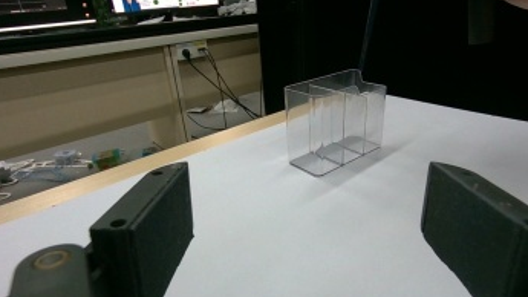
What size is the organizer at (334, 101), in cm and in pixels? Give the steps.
Physical size ≈ 12.8 cm
Edges: (334, 73), (338, 168)
Apparent size = √((338 − 334)² + (168 − 73)²) = 95 px
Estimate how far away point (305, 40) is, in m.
1.38
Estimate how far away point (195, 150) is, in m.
0.54
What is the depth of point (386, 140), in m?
0.49
